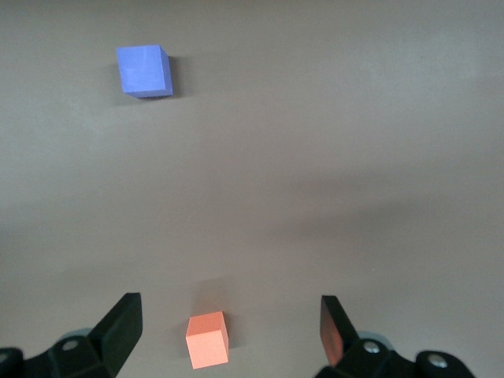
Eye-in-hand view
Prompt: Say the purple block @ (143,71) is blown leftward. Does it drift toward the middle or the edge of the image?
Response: the edge

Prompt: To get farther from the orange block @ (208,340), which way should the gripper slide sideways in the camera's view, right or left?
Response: right

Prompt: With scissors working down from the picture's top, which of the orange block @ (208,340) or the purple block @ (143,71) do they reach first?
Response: the purple block

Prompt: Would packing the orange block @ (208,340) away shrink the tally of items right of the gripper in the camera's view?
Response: no

